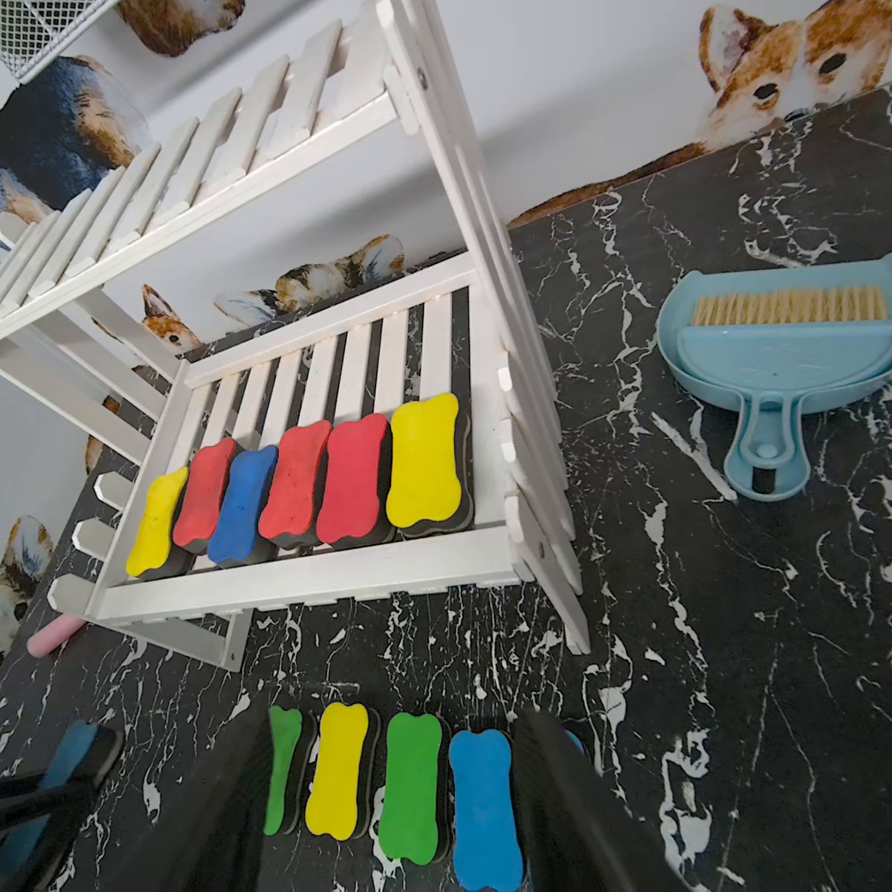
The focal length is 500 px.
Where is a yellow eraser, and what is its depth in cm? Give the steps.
Location: (156, 531)
Opposite edges: (144, 572), (174, 471)
Apparent size = √((174 - 144)² + (572 - 471)²) = 105 px
Real size ≈ 6.6 cm
Distance from the camera = focal length · real size / apparent size = 500 · 6.6 / 105 = 31.4 cm
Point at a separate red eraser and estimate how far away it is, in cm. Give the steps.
Location: (205, 487)
Opposite edges: (188, 550), (217, 443)
Apparent size = √((217 - 188)² + (550 - 443)²) = 111 px
Real size ≈ 6.9 cm
Distance from the camera = focal length · real size / apparent size = 500 · 6.9 / 111 = 31.1 cm
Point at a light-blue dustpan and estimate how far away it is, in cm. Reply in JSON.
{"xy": [775, 373], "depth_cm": 31.9}
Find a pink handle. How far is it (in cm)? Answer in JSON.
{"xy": [52, 629], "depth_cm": 55.1}
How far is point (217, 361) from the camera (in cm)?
42.7
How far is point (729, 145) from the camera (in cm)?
46.2
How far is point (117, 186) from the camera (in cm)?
28.4
